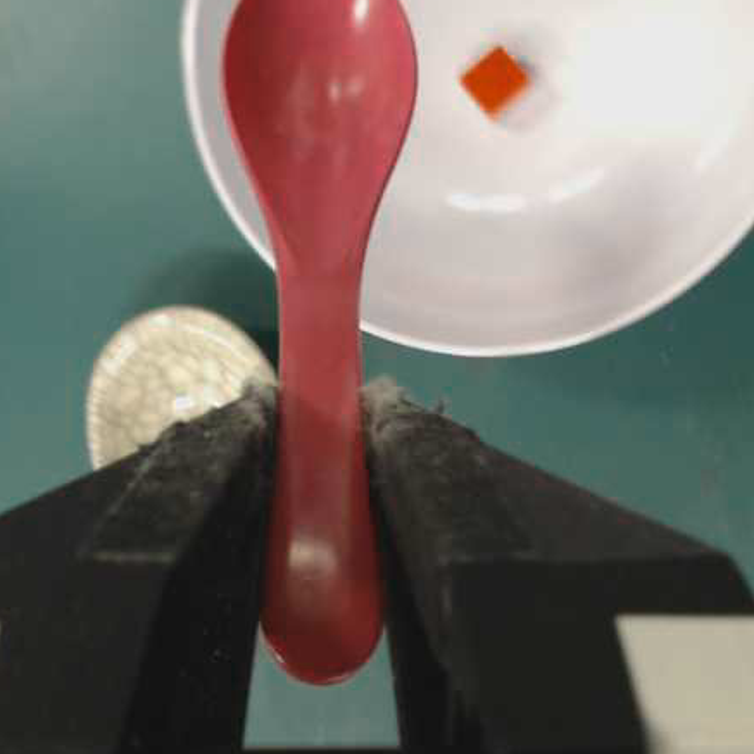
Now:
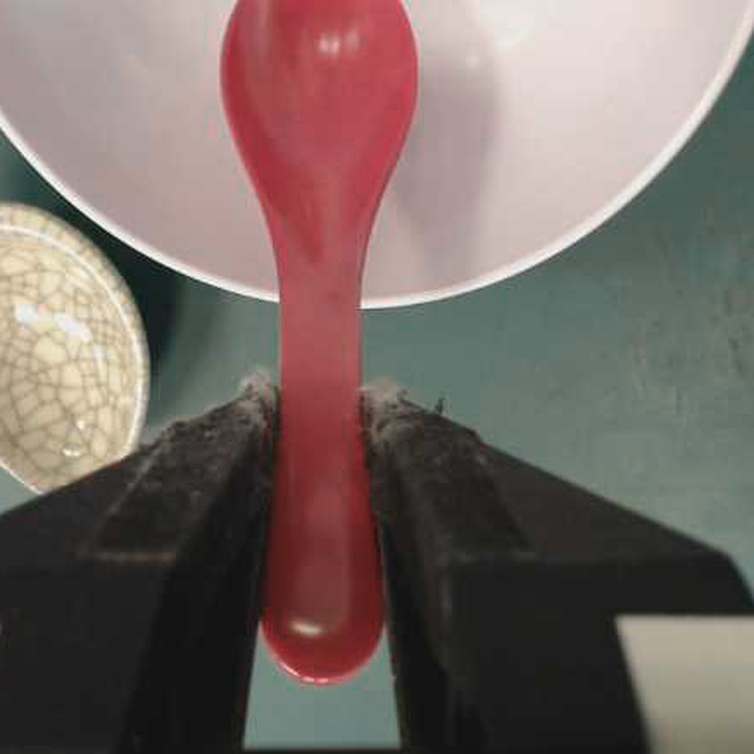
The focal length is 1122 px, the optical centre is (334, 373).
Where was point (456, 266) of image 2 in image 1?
[567, 329]
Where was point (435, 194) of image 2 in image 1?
[547, 292]
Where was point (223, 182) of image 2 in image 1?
[378, 275]
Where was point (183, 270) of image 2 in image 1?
hidden
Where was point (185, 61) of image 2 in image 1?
hidden
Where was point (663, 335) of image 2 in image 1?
[731, 466]
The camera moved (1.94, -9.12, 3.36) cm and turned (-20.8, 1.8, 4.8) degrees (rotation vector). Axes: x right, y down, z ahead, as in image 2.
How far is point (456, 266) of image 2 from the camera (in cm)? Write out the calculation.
In image 1: (567, 329)
Lens distortion: small
With the camera's turn undone = (567, 329) rotated by (20.8, -1.8, -4.8) degrees = (526, -123)
Disparity in y = -123 − 266 = -389 px
Pixels from centre = -123 − 373 = -496 px
Depth = (focal length × move down − pixels from centre × move ahead) ÷ disparity = (1122 × (-9.12) − (-496) × 3.36) ÷ (-389) = (-10232.64 − (-1666.56)) ÷ (-389) = -8566.08 ÷ (-389) = 22.0 cm
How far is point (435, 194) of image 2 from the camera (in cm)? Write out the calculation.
In image 1: (547, 292)
Lens distortion: small
With the camera's turn undone = (547, 292) rotated by (20.8, -1.8, -4.8) degrees = (504, -165)
Disparity in y = -165 − 194 = -359 px
Pixels from centre = -165 − 373 = -538 px
Depth = (focal length × move down − pixels from centre × move ahead) ÷ disparity = (1122 × (-9.12) − (-538) × 3.36) ÷ (-359) = (-10232.64 − (-1807.68)) ÷ (-359) = -8424.96 ÷ (-359) = 23.5 cm
